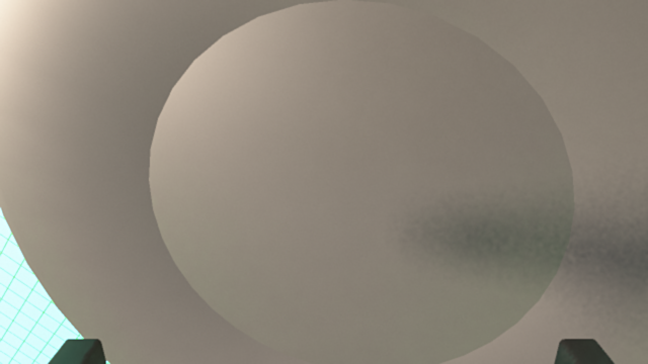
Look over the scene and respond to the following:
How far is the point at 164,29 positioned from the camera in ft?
0.365

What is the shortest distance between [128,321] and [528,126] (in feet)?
0.483

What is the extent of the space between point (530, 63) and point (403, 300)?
8.0 centimetres

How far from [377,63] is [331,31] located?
14 millimetres

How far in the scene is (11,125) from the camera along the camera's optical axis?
126mm

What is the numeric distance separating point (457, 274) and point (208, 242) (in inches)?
3.18

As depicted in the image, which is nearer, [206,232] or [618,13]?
[618,13]

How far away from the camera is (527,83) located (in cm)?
10.5

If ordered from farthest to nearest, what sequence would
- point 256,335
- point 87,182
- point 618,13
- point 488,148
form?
point 256,335, point 87,182, point 488,148, point 618,13

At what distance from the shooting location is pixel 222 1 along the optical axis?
0.349ft

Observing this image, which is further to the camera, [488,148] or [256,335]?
[256,335]

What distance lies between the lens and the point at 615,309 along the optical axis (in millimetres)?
122

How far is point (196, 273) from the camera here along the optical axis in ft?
0.499

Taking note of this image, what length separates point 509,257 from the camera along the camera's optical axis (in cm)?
12.7

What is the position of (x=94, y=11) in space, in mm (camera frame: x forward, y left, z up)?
(108, 57, 43)

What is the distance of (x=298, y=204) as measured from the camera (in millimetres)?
132

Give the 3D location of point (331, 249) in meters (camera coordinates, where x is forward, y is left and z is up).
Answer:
(0.137, -0.002, -0.021)
